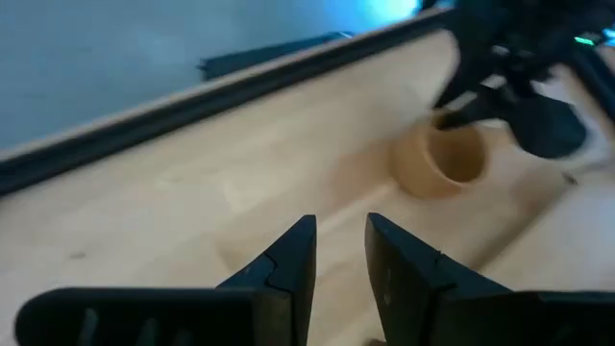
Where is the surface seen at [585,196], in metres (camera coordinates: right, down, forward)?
(0.347, 0.026, 0.388)

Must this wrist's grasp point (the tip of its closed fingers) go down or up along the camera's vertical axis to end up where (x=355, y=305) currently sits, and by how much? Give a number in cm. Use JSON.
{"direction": "down", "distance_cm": 10.6}

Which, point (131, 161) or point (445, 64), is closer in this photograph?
point (131, 161)

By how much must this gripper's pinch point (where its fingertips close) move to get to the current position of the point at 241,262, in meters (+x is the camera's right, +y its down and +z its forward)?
(-0.072, 0.059, 0.172)

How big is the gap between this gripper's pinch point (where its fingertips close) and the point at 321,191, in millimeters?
218

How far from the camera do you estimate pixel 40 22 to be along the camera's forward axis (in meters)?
1.105

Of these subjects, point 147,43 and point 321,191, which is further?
point 147,43

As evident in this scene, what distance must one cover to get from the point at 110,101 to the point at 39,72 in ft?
0.764

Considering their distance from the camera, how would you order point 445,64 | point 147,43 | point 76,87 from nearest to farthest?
point 445,64 → point 76,87 → point 147,43

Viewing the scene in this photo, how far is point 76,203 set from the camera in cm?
25.5

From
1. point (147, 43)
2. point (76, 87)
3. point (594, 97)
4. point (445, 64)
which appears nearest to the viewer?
point (445, 64)

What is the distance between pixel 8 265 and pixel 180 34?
4.174ft

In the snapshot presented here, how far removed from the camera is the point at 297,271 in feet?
0.218

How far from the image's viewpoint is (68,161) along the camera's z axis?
9.99 inches

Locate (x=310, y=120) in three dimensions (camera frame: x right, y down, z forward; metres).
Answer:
(0.000, -0.063, 0.351)

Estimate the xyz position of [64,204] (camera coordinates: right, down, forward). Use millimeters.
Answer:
(-201, 23, 252)

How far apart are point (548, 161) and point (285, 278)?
0.533m

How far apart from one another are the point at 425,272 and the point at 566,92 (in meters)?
0.637

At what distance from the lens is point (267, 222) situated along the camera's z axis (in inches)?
11.81

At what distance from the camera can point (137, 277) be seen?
0.252m

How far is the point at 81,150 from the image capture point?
0.844 ft

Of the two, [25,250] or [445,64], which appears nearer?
[25,250]

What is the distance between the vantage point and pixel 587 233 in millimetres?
369

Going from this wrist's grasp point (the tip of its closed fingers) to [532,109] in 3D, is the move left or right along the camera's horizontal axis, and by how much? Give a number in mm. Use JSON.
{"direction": "right", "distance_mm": 167}

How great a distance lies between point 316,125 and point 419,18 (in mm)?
247

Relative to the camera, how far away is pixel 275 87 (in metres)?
0.342

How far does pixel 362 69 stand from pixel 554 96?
35.7 centimetres
